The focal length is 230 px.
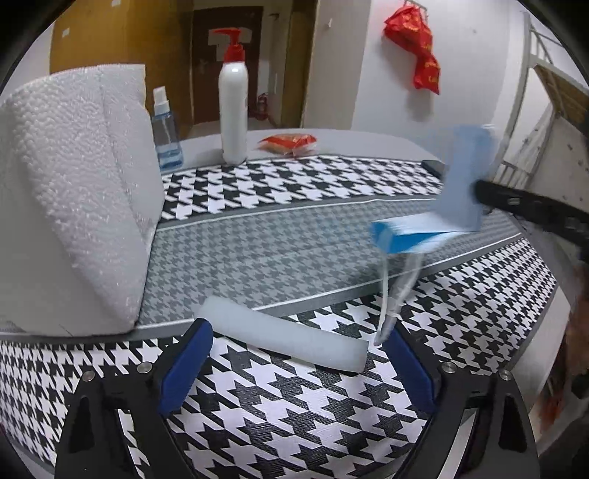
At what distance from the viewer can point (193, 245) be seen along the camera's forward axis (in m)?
0.18

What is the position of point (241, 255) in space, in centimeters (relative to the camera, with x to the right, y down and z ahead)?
(-4.5, -0.1, 18.1)

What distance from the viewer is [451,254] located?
0.21m

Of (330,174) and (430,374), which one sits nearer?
(430,374)

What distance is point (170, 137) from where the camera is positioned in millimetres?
259

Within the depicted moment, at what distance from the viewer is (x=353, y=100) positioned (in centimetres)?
107.3

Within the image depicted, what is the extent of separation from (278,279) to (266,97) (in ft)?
12.27

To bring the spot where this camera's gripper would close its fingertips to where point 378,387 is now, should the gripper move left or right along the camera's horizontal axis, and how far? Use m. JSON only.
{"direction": "right", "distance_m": 0.051}

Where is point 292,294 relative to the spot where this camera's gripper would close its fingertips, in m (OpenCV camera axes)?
(-0.002, -0.008, 0.030)

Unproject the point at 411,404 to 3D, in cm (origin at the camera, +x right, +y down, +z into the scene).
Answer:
(7.3, 9.4, 10.8)

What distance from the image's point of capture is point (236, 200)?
23.3 cm

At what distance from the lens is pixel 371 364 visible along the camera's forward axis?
0.13 m

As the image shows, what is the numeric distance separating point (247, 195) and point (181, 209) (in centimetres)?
7.5

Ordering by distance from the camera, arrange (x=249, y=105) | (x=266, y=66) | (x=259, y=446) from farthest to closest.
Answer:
(x=249, y=105) > (x=266, y=66) > (x=259, y=446)

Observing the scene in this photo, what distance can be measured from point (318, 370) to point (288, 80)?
9.370 feet

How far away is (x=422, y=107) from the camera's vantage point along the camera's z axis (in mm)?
1135

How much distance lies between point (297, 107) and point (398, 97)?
5.179 feet

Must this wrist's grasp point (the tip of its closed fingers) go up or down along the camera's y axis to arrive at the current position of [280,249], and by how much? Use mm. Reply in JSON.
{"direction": "up", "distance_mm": 40}

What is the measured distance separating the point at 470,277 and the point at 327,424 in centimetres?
19.7

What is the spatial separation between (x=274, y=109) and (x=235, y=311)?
327.8 centimetres

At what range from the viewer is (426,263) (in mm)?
193

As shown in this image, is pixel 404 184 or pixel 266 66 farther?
pixel 266 66

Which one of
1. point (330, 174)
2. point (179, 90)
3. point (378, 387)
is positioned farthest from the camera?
point (179, 90)

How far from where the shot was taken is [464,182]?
131mm

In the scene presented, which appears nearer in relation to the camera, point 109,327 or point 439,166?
point 109,327

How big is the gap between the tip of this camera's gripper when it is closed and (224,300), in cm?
4.7

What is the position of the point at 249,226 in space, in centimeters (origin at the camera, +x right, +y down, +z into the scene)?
(-4.4, -2.8, 20.7)
